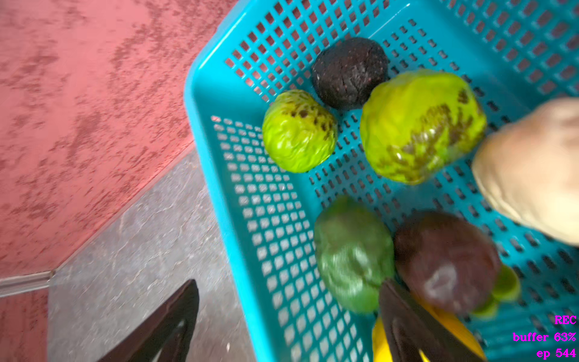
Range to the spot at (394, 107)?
Around 13.0 centimetres
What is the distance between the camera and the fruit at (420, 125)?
Around 12.4 centimetres
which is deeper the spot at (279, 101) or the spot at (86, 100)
The spot at (86, 100)
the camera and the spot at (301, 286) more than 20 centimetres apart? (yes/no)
No
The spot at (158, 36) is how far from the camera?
Around 21.7 centimetres
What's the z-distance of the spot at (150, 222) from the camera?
Around 38.6 centimetres
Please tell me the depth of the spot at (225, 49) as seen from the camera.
Around 18.9 centimetres
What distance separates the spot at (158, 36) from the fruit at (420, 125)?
Around 26.2 centimetres
